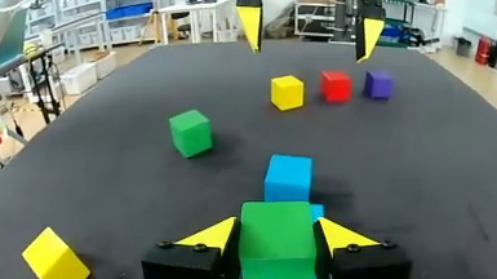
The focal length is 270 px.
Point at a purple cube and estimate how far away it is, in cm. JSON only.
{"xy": [377, 80], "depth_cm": 35.2}
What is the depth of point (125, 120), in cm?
29.6
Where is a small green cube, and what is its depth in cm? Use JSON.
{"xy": [276, 244], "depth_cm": 9.5}
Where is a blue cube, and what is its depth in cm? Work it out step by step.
Pixel: (288, 176)
Edge pixels: (266, 177), (310, 180)
Size in pixels = sqrt((310 - 266)**2 + (180 - 177)**2) = 44 px
True size ~ 2.9 cm
Distance = focal length * true size / size in pixels = 270 * 2.9 / 44 = 17.8 cm
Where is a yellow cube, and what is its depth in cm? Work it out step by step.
Pixel: (285, 87)
Edge pixels: (271, 93), (304, 93)
Size in pixels = 304 - 271 = 33 px
True size ~ 3.9 cm
Distance = focal length * true size / size in pixels = 270 * 3.9 / 33 = 31.9 cm
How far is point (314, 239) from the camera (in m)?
0.097
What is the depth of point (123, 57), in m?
3.337
